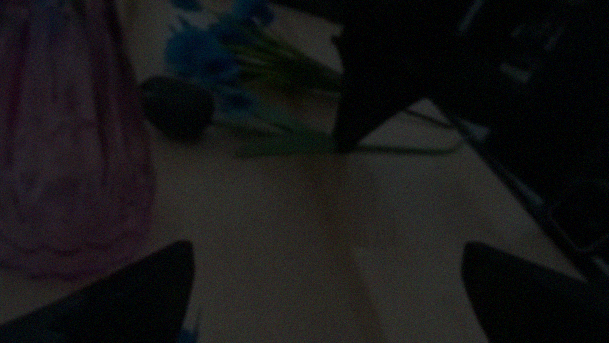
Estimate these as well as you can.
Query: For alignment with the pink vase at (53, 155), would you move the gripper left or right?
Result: left
